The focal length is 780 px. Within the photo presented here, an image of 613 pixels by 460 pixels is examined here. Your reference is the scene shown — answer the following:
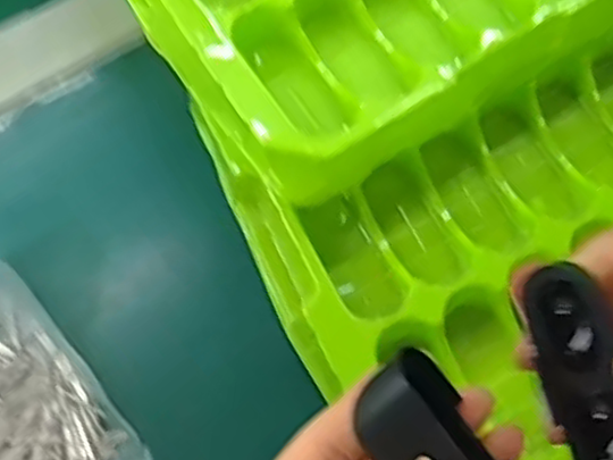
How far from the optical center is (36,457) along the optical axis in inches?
12.84

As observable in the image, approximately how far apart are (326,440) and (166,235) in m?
0.152

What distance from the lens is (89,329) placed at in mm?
344

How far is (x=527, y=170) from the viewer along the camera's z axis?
0.358m

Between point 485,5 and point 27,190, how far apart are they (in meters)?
0.230

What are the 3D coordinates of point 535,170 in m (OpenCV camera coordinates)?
(0.108, -0.028, 0.357)

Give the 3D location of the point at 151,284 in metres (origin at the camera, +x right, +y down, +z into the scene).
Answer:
(-0.067, 0.023, 0.351)

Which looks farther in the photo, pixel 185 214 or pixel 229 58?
pixel 185 214

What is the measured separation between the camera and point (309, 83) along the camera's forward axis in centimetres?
34.2

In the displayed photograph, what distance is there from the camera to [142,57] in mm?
381

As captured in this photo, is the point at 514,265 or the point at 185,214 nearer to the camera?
the point at 514,265

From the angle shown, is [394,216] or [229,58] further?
[394,216]

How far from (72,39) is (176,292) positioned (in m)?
0.141

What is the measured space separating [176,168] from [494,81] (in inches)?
5.93

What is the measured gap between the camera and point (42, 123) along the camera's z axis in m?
0.382

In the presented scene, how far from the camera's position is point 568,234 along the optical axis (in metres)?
0.323

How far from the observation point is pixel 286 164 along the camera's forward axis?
0.321 m

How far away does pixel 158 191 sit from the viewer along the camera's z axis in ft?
1.198

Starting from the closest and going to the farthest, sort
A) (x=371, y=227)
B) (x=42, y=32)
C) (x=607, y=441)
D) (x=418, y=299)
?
(x=607, y=441)
(x=418, y=299)
(x=371, y=227)
(x=42, y=32)

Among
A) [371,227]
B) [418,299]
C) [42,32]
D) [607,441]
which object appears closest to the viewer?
[607,441]

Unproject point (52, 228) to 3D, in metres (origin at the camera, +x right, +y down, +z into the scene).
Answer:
(-0.114, -0.001, 0.366)

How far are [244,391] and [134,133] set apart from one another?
5.13 inches

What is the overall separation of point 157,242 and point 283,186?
0.067 m
